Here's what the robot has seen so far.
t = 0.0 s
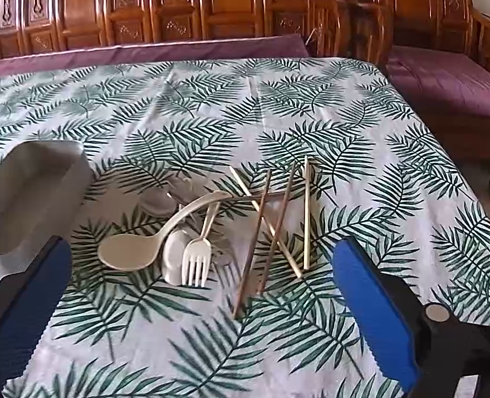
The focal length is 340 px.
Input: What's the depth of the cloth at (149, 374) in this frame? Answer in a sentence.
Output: The cloth at (149, 374) lies at roughly 24.8 cm from the camera.
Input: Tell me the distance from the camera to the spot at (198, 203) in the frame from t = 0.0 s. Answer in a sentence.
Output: The distance from the camera to the spot at (198, 203) in the frame from t = 0.0 s is 37.3 cm.
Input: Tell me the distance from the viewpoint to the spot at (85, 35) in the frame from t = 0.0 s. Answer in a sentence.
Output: The range from the camera to the spot at (85, 35) in the frame from t = 0.0 s is 132.4 cm.
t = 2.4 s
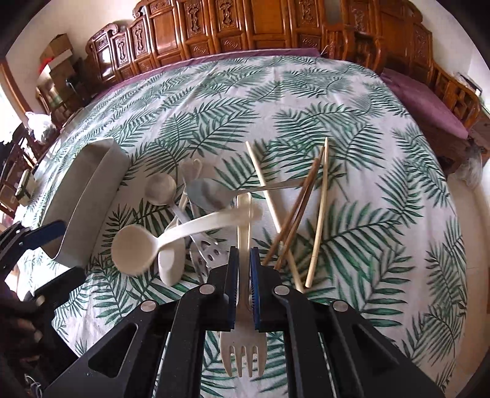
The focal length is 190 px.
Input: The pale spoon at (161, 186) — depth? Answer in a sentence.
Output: The camera sees the pale spoon at (161, 186) at a depth of 22.3 cm.
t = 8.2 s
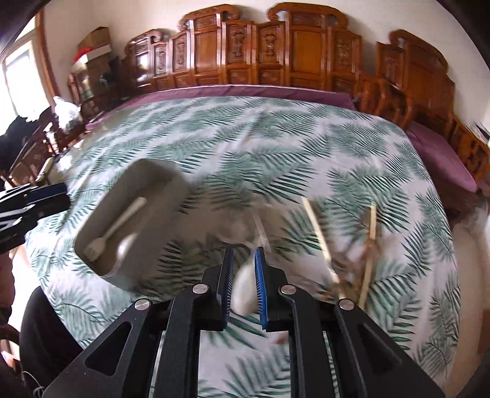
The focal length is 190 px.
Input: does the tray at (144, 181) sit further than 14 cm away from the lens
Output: yes
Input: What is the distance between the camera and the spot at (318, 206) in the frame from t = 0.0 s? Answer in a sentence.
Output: Measured from the camera, the spot at (318, 206) in the frame from t = 0.0 s is 40.5 cm away.
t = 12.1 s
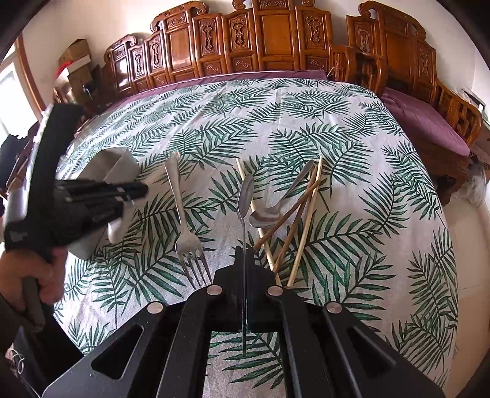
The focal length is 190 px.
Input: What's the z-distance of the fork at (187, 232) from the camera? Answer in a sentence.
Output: Seen from the camera, the fork at (187, 232) lies at a depth of 19.6 cm.
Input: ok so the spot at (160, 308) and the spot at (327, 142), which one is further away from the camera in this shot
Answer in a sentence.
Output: Comparing how far the spot at (160, 308) and the spot at (327, 142) are from the camera, the farther is the spot at (327, 142).
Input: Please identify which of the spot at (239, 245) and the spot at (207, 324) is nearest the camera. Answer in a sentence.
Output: In the comparison between the spot at (239, 245) and the spot at (207, 324), the closer to the camera is the spot at (207, 324).
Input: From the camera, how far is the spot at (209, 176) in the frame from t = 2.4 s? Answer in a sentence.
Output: The spot at (209, 176) in the frame from t = 2.4 s has a depth from the camera of 22.7 cm.
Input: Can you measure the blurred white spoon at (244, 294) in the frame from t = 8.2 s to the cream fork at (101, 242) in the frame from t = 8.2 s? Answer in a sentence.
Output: The estimated distance from the cream fork at (101, 242) in the frame from t = 8.2 s to the blurred white spoon at (244, 294) in the frame from t = 8.2 s is 24.9 cm.
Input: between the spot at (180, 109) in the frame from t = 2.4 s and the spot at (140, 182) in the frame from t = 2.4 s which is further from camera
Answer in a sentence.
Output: Between the spot at (180, 109) in the frame from t = 2.4 s and the spot at (140, 182) in the frame from t = 2.4 s, the more distant from the lens is the spot at (180, 109) in the frame from t = 2.4 s.
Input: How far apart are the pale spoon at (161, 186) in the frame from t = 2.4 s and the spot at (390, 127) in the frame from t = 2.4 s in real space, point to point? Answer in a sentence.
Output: The straight-line distance between the pale spoon at (161, 186) in the frame from t = 2.4 s and the spot at (390, 127) in the frame from t = 2.4 s is 38.0 cm.
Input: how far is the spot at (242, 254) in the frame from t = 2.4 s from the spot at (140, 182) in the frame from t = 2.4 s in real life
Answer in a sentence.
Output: As the crow flies, the spot at (140, 182) in the frame from t = 2.4 s to the spot at (242, 254) in the frame from t = 2.4 s is 20.3 cm.
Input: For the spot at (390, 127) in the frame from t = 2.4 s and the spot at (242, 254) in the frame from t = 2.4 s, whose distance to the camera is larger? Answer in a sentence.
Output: Ranking the spot at (390, 127) in the frame from t = 2.4 s and the spot at (242, 254) in the frame from t = 2.4 s by depth, the farther comes out as the spot at (390, 127) in the frame from t = 2.4 s.
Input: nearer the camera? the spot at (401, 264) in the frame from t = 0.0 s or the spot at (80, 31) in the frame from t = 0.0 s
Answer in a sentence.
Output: Of the spot at (80, 31) in the frame from t = 0.0 s and the spot at (401, 264) in the frame from t = 0.0 s, the one nearer the lens is the spot at (401, 264) in the frame from t = 0.0 s.
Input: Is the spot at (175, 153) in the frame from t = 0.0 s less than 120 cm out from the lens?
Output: yes
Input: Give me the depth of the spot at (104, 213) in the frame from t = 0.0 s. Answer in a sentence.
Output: Along the camera's viewing axis, the spot at (104, 213) in the frame from t = 0.0 s is 39.0 cm out.
